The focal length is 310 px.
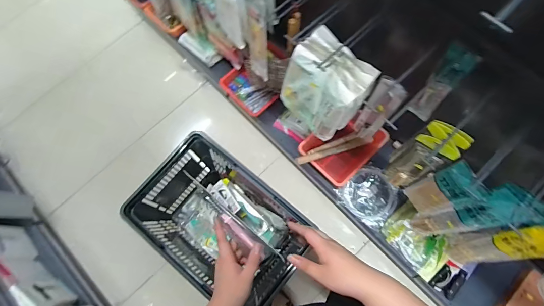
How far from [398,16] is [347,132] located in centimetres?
51.1

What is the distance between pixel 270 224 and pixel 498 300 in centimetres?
98.5

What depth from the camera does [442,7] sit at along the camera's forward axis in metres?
0.785

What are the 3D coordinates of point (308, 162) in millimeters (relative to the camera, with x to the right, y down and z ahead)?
(169, 45, 1424)

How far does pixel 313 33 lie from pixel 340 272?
64.3 cm

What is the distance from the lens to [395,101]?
838mm

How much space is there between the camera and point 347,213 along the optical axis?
1429mm

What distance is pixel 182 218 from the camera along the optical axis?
3.641ft

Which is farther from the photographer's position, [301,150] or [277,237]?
[301,150]

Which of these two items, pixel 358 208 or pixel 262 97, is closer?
pixel 358 208

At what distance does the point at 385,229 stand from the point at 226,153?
840 mm

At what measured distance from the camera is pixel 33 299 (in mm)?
1188

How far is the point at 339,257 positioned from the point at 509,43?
2.255 ft

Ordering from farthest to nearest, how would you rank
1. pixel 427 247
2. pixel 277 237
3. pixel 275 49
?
pixel 275 49
pixel 427 247
pixel 277 237

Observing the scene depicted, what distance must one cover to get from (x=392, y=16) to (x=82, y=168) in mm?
1768

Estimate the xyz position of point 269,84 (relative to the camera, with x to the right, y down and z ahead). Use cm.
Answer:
(-0.9, -33.2, 151.6)

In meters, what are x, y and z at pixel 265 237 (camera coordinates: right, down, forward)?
(-0.019, 0.272, 1.004)

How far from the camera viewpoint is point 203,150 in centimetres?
104.1

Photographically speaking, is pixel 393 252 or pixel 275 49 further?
pixel 275 49

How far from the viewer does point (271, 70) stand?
126.8cm

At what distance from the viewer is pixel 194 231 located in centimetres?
104.4

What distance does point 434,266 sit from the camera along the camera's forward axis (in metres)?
1.270

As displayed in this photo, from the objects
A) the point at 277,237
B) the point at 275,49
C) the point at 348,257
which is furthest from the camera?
the point at 275,49
